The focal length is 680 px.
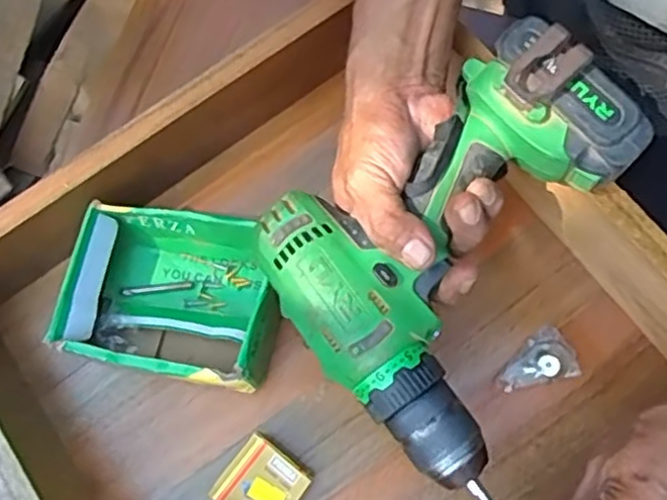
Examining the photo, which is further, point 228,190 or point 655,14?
point 228,190

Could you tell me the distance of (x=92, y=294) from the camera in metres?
0.439

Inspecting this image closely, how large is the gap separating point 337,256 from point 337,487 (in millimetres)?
165

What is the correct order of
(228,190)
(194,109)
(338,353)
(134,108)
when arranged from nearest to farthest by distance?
(338,353) < (194,109) < (228,190) < (134,108)

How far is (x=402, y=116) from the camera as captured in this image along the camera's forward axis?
0.377 meters

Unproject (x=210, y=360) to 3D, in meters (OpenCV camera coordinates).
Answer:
(-0.082, 0.074, 0.454)

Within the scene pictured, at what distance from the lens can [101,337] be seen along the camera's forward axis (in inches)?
18.01

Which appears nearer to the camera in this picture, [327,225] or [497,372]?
[327,225]

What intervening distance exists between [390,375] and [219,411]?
0.506 feet

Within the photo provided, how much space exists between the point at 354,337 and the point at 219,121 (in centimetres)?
19.6

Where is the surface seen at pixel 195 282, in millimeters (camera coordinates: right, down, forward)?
(-96, 23, 474)

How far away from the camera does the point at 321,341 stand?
36.7cm

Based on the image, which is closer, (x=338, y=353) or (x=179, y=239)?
(x=338, y=353)

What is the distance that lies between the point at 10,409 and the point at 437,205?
31.9 cm

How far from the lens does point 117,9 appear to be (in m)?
1.212

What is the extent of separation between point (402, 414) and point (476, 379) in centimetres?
11.8

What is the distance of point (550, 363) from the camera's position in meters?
0.436

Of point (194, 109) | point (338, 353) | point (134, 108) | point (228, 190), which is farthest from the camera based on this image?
point (134, 108)

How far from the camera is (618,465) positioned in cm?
31.2

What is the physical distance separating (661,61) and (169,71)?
14.40 inches

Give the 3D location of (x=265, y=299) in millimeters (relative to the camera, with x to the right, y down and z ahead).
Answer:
(-42, 30, 417)

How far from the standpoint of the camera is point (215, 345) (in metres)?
0.456

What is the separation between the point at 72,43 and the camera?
3.663 ft
